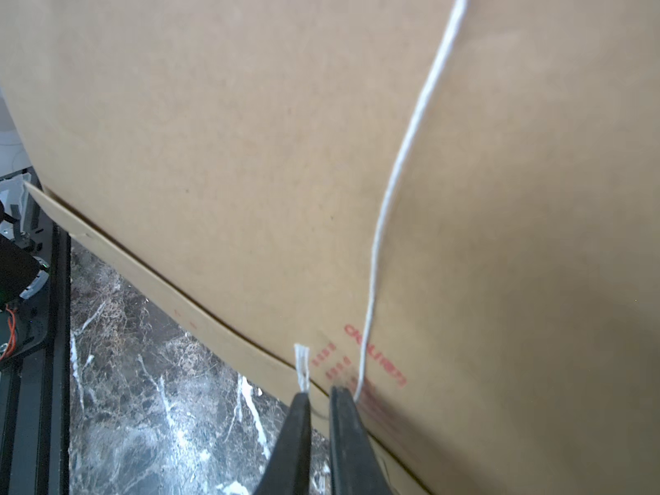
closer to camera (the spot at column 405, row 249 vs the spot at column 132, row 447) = The spot at column 405, row 249
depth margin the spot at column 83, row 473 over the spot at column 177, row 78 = 159 mm
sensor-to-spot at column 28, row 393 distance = 265 mm
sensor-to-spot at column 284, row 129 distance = 62 mm
